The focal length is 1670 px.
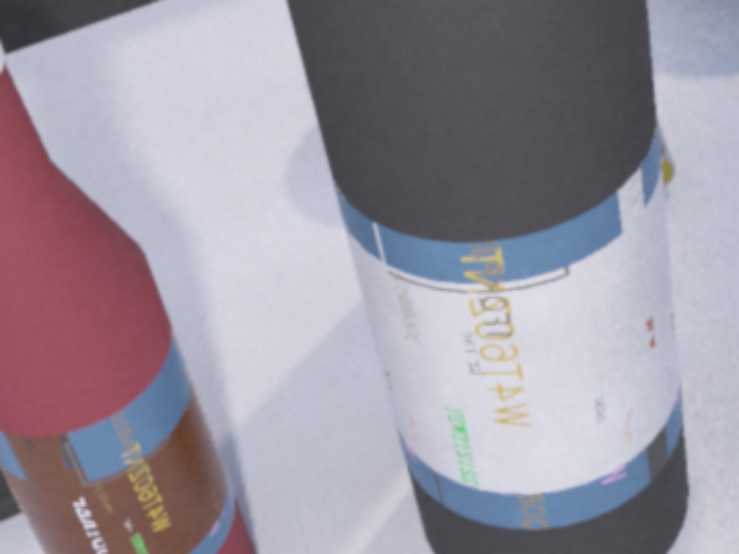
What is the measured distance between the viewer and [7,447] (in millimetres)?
458

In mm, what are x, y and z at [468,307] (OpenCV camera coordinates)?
(25, 8, 429)

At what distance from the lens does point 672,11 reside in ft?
2.380

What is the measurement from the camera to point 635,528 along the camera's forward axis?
0.502m

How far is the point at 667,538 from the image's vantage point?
52.0cm

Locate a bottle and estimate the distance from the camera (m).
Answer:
[486, 108], 0.383 m

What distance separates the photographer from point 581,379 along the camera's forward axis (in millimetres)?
450

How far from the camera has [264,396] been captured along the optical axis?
0.604 meters

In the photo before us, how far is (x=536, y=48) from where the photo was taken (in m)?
0.375

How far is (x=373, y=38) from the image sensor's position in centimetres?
37.6
